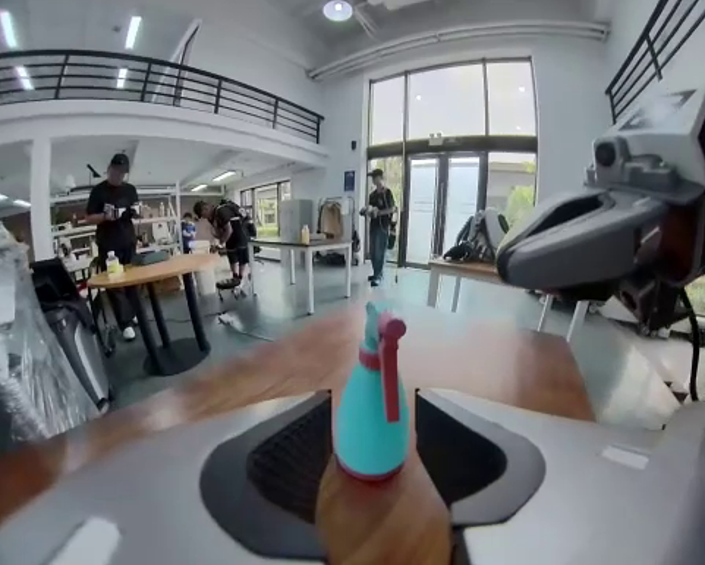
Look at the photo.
Q1. what is distance of point (x=570, y=231) to the camera
Roughly is fine.
A1. 8 cm

Q2. Please compute the straight-line distance between point (x=271, y=138) and point (x=348, y=275). Roughly is fine.
A2. 307 cm

Q3. Which has the lower depth value, point (x=179, y=231) or point (x=271, y=138)?
A3. point (x=179, y=231)

Q4. Estimate how far from the lens point (x=359, y=329) is. Roughly is fine.
A4. 52 cm

Q5. When you look at this picture and think about how far things are from the camera, which would you say is nearer, point (x=192, y=140) or point (x=270, y=151)?
A5. point (x=192, y=140)

Q6. Point (x=179, y=231) to point (x=270, y=151), how far? Roughly is fine.
A6. 214 cm

Q7. If I drew a straight line from point (x=359, y=329) to point (x=570, y=231), how long would it be? Roughly is fine.
A7. 47 cm

Q8. Given 200 cm, is point (x=348, y=275) nearer the camera than that? Yes or no?
A8. no

